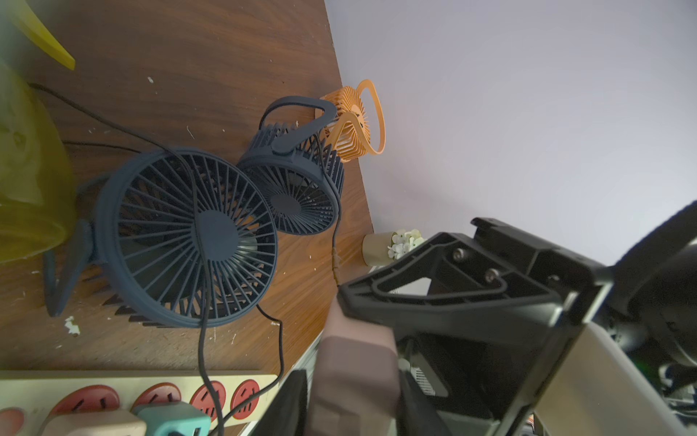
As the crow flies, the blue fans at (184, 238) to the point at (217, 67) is 25.3 cm.
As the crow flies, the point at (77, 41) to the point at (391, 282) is 31.1 cm.
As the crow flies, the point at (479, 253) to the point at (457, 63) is 56.1 cm.
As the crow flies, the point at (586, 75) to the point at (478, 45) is 19.6 cm.
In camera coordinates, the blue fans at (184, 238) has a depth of 17.1 cm.
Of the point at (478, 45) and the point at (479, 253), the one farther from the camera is the point at (478, 45).
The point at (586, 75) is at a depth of 44.5 cm.
